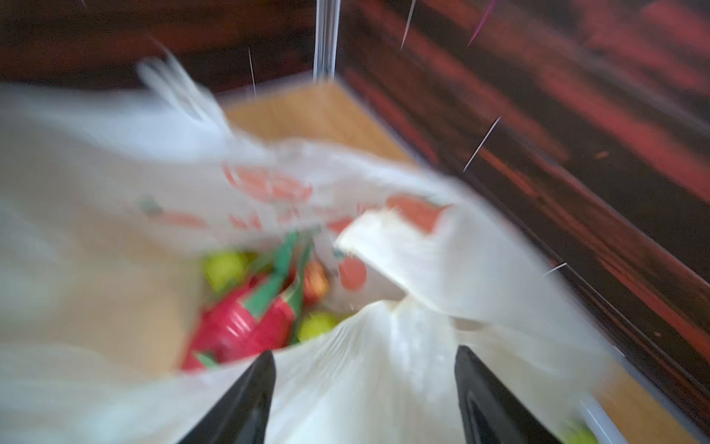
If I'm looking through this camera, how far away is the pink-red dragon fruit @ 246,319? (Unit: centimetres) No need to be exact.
about 23 centimetres
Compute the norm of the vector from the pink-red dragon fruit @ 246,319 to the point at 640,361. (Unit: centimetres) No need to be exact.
about 58 centimetres
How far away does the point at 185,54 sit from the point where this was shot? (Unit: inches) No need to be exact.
about 19 inches
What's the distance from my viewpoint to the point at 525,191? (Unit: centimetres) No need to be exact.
about 41 centimetres
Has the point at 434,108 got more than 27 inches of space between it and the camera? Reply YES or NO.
NO
